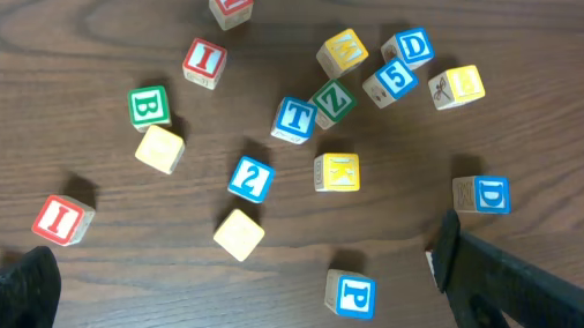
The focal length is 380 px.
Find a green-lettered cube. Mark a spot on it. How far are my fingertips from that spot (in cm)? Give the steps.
Where the fingertips would meet: pixel (239, 274), depth ≈ 9.5 cm
Green-lettered cube: pixel (147, 98), depth ≈ 31.0 cm
Ahead = object depth - fingertip depth = 31.0 - 9.5 = 21.5 cm
Right of the fingertips ≈ -7.6 cm
Down from the fingertips ≈ -6.6 cm
Straight-line distance = sqrt(ahead^2 + right^2 + down^2) = sqrt(21.5^2 + (-7.6)^2 + (-6.6)^2) = 23.7 cm
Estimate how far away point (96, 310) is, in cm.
30.5
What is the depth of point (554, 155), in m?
0.36
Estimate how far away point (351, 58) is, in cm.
33.2
